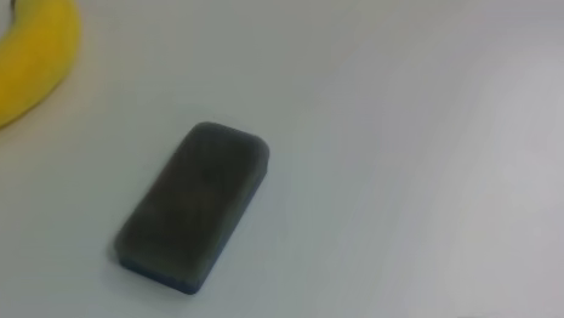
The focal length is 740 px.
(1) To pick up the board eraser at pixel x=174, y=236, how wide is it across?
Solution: ~55 mm
